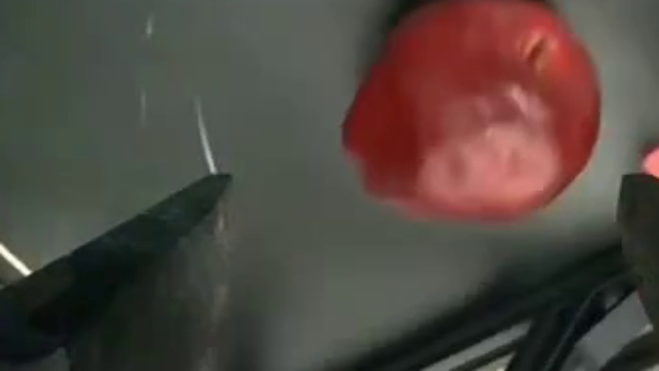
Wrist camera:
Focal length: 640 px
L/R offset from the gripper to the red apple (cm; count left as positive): -1.7
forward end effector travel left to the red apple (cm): 8.4
